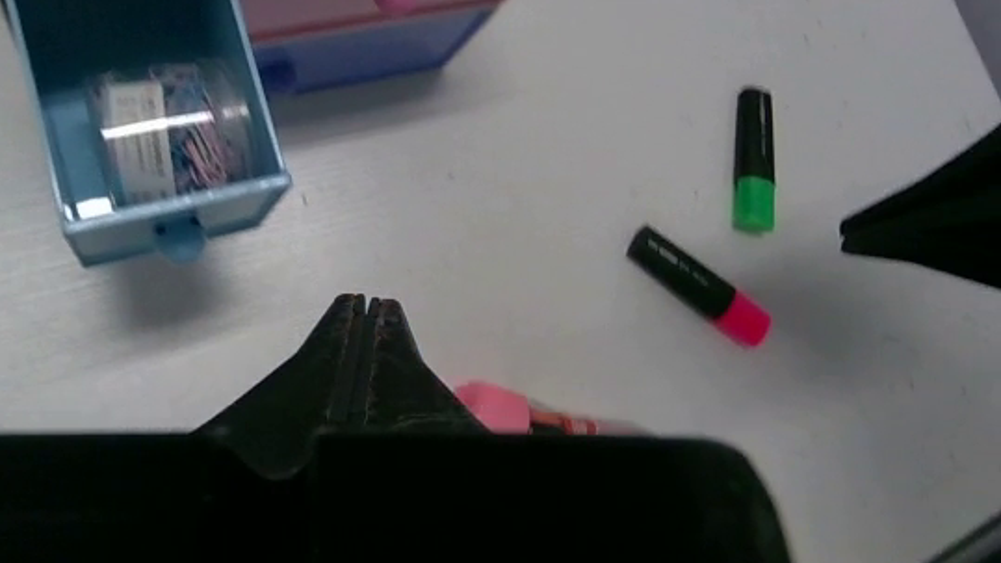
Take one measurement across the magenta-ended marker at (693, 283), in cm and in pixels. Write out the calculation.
True span ≈ 10.9 cm
Edge pixels: (633, 238), (765, 337)
Span in pixels = √((765 − 633)² + (337 − 238)²) = 165 px
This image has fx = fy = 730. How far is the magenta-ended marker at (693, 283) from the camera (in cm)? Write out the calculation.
Distance from the camera = focal length × true span ÷ span in pixels = 730 × 10.9 ÷ 165 = 48.2 cm
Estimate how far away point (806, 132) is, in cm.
53.9
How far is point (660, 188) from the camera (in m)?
0.49
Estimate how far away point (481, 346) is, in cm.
42.2
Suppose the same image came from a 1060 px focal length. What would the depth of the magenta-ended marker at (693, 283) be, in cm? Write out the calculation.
Distance from the camera = focal length × true span ÷ span in pixels = 1060 × 10.9 ÷ 165 = 70.0 cm
